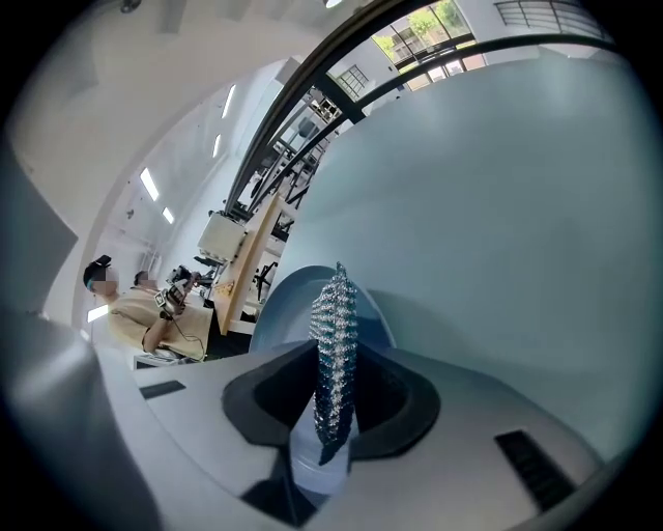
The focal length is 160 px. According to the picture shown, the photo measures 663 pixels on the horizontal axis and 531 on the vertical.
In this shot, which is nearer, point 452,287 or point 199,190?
point 452,287

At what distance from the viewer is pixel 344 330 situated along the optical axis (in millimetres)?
85

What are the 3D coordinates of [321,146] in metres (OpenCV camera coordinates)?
(-0.237, -2.302, 2.635)

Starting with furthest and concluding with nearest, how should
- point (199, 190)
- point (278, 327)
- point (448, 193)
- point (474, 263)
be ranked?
1. point (199, 190)
2. point (278, 327)
3. point (448, 193)
4. point (474, 263)

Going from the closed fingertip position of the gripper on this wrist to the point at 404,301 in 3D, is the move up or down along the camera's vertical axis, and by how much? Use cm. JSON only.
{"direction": "up", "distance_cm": 2.2}

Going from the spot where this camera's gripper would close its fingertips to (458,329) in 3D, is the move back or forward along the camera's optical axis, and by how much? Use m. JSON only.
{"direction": "back", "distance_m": 0.021}

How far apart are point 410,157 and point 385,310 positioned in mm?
205

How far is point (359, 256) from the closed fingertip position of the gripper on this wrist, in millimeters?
103

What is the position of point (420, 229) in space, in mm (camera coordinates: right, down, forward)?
(82, -33, 136)

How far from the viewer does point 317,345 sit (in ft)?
0.301

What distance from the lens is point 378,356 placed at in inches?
2.93

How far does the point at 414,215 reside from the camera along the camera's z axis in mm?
146

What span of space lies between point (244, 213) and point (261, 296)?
1.283m

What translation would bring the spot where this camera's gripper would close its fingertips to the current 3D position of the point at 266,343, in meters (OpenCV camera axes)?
(-0.103, 0.078, 0.122)

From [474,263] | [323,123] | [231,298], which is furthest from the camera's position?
[323,123]

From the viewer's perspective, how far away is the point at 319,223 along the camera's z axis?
28.3 centimetres

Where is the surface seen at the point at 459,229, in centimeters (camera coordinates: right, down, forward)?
(10.5, -2.9, 10.8)

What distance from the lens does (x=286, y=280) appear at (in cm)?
21.3

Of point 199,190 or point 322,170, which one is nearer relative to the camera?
point 322,170

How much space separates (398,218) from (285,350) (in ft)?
0.526

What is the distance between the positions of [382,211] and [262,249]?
2.447 ft

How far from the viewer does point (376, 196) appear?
19.9 centimetres

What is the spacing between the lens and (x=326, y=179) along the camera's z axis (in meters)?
0.350

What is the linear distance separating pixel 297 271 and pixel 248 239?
86.6 centimetres

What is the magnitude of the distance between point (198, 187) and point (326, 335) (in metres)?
6.681

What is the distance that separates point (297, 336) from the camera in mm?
201

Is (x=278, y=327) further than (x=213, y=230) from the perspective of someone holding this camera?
No
